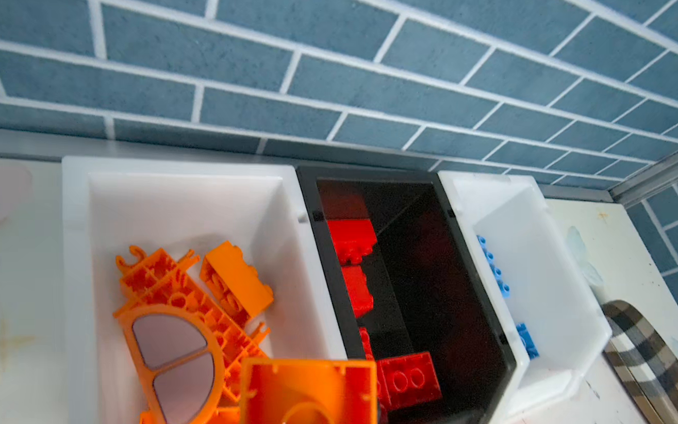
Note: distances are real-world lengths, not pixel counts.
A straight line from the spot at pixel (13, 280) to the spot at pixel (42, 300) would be 2.0 cm long.
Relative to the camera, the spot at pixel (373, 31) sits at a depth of 26.7 cm.
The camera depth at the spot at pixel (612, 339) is 38.9 cm.
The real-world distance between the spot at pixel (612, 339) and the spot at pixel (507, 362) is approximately 25.4 cm.
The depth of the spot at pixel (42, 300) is 18.4 cm.
